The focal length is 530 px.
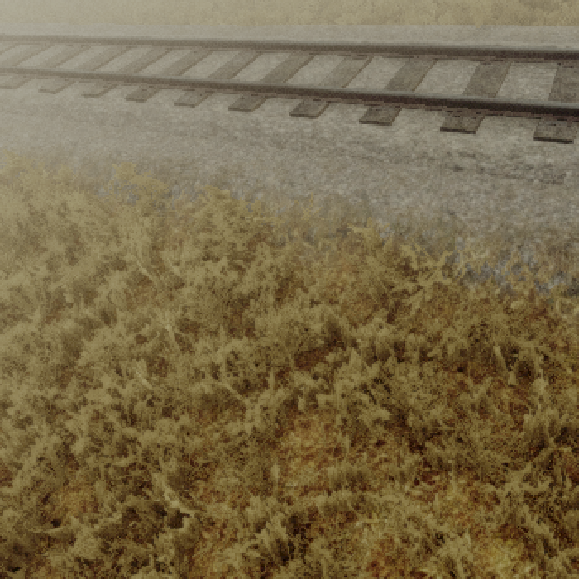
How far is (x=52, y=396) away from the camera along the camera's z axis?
205 inches

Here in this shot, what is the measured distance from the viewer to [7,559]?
435 centimetres

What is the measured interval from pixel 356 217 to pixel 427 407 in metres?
2.21

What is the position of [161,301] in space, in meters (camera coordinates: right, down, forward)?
(-1.42, 0.09, 6.18)

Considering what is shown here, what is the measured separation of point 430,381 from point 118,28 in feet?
39.2

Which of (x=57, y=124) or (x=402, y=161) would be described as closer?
(x=402, y=161)

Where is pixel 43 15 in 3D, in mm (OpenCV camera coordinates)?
(-6848, -7723, 14407)

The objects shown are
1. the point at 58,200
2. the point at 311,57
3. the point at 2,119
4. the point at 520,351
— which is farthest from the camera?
the point at 2,119

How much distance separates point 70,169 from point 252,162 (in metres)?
3.01

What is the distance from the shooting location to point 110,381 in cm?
476

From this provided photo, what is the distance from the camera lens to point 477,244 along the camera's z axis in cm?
511

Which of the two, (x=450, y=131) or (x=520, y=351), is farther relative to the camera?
(x=450, y=131)

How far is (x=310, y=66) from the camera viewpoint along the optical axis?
27.1 feet

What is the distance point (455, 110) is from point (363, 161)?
136cm

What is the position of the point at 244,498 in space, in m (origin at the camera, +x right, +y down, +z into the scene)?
(-0.33, 1.58, 4.44)

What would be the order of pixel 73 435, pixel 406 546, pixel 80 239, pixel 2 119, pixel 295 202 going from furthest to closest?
1. pixel 2 119
2. pixel 80 239
3. pixel 295 202
4. pixel 73 435
5. pixel 406 546

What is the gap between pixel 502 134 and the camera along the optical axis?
5.83 meters

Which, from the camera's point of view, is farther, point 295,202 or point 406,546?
point 295,202

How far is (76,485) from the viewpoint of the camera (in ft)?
15.9

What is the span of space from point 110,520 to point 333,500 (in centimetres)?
167

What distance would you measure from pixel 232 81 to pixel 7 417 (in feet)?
17.4

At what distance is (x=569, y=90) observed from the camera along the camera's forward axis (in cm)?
610

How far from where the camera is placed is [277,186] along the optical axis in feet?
20.8
